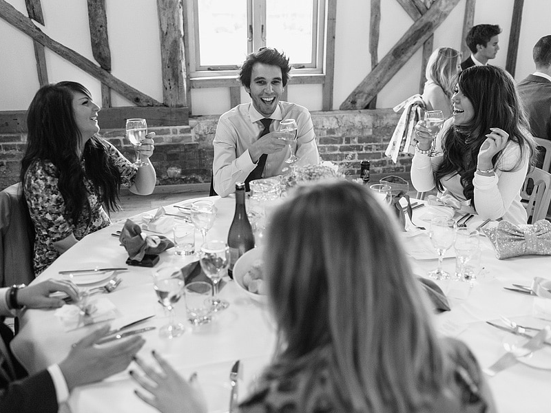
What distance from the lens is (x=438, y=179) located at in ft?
8.87

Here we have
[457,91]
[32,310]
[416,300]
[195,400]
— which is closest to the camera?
[416,300]

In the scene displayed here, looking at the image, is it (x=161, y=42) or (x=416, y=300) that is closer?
(x=416, y=300)

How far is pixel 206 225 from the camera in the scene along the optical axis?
6.09ft

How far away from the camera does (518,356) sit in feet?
4.08

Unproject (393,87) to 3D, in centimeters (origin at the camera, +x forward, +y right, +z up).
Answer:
(548, 126, 127)

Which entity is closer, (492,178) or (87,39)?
(492,178)

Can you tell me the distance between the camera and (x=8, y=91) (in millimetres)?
4729

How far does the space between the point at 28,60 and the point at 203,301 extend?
4198 millimetres

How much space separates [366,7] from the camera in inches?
204

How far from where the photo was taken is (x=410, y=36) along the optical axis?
530cm

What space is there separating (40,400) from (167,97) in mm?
4104

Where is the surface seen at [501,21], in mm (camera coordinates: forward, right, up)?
(5533, 2433, 1989)

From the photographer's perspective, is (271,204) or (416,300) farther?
(271,204)

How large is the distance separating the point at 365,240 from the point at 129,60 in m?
4.55

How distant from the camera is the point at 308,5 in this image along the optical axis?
5146 mm

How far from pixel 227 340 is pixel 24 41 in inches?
172

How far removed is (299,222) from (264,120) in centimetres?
225

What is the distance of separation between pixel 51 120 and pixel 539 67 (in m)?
3.67

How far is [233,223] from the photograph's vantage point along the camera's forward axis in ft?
5.92

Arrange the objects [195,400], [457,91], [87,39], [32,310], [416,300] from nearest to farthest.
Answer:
[416,300], [195,400], [32,310], [457,91], [87,39]

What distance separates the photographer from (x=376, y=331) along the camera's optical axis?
0.79 meters

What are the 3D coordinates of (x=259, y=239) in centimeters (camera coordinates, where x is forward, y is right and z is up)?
(188, -6, -12)
